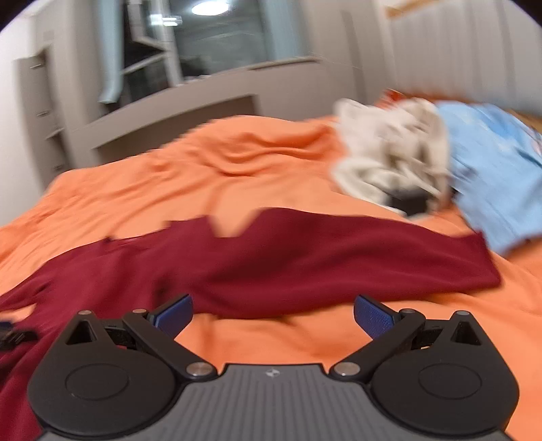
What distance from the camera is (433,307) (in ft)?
0.616

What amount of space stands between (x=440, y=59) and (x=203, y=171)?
101.4cm

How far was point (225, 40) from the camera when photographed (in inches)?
78.00

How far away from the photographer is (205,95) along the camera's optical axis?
4.790ft

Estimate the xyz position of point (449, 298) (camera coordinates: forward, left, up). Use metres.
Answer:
(0.191, -0.169, -0.061)

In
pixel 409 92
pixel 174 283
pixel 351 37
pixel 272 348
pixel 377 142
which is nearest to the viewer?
pixel 272 348

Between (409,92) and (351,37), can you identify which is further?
(351,37)

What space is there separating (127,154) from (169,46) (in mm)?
1138

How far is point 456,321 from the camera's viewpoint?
7.0 centimetres

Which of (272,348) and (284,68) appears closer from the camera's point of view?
(272,348)

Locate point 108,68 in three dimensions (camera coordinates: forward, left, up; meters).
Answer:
(1.503, 1.485, 1.495)

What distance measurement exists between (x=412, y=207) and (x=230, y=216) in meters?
0.286

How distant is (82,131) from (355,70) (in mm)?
2129

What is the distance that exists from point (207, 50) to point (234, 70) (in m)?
1.118

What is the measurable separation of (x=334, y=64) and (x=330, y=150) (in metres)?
1.265

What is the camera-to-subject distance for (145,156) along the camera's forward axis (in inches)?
33.58

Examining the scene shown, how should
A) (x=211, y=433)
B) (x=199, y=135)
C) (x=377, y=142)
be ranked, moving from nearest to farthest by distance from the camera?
(x=211, y=433) → (x=377, y=142) → (x=199, y=135)

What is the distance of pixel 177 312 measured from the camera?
0.105 metres

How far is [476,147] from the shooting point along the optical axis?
28.2 centimetres

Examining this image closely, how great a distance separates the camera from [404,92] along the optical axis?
98.6cm

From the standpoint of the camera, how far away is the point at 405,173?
1.269 ft

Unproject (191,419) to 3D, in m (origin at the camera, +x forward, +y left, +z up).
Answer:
(0.038, 0.016, -0.037)

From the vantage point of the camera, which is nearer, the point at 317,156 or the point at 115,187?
the point at 317,156
